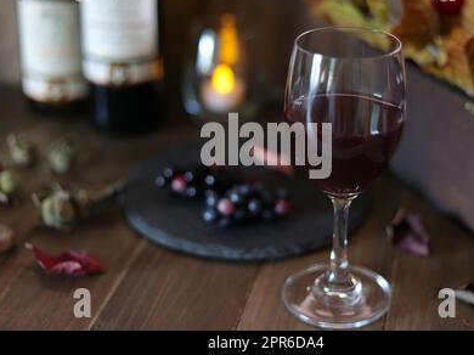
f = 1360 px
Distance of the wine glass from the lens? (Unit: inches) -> About 36.3 inches
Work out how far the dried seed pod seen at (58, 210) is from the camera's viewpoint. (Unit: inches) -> About 41.4 inches
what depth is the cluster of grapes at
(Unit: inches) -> About 42.0 inches
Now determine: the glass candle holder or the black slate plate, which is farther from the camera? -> The glass candle holder
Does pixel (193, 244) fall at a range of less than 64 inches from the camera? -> Yes
